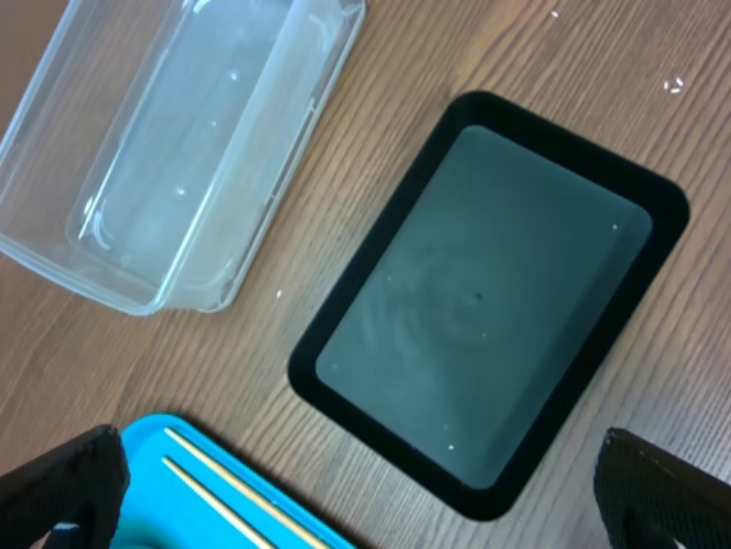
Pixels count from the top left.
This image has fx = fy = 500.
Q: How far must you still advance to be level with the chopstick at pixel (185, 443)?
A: ~24.6 centimeters
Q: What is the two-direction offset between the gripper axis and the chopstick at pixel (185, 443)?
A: left: 14.8 centimeters; down: 23.2 centimeters
